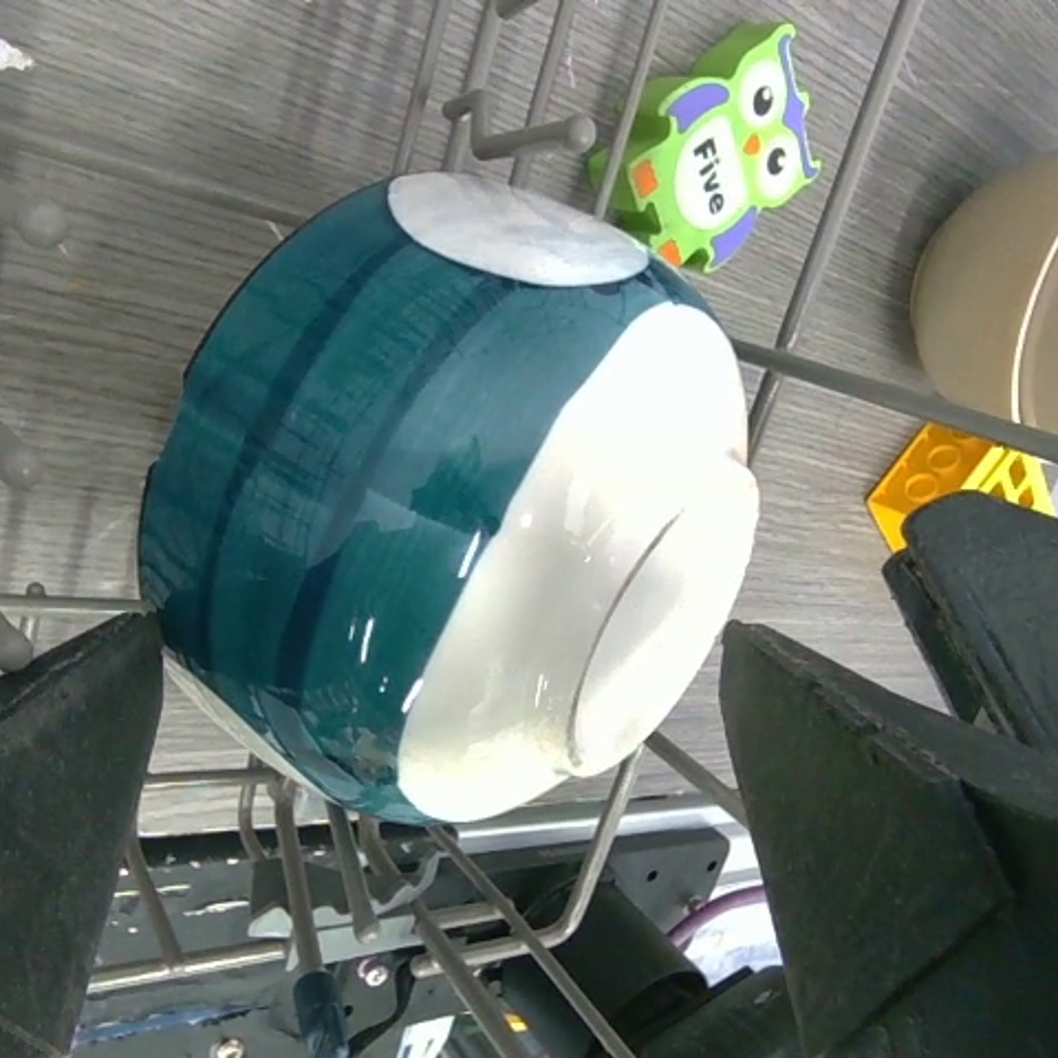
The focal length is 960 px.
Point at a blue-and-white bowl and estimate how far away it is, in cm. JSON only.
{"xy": [448, 512], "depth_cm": 11.8}
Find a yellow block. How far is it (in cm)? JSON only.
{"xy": [948, 461], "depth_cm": 39.4}
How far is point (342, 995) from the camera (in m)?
0.336
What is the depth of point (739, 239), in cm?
28.8
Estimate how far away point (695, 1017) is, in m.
0.306
